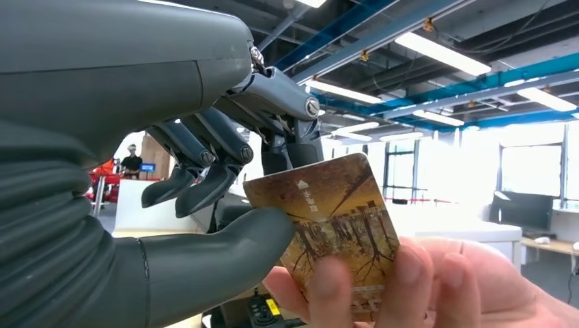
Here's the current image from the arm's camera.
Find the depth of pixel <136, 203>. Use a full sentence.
The camera depth at pixel <136, 203> is 1.39 metres.
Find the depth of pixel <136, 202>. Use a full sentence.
The camera depth at pixel <136, 202> is 1.39 metres.
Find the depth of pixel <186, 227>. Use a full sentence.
The camera depth at pixel <186, 227> is 1.42 metres.
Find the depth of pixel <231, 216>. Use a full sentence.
The camera depth at pixel <231, 216> is 0.64 metres.
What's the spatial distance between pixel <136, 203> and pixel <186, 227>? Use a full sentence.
In the real scene, pixel <136, 203> and pixel <186, 227> are separated by 0.25 metres, point to point.
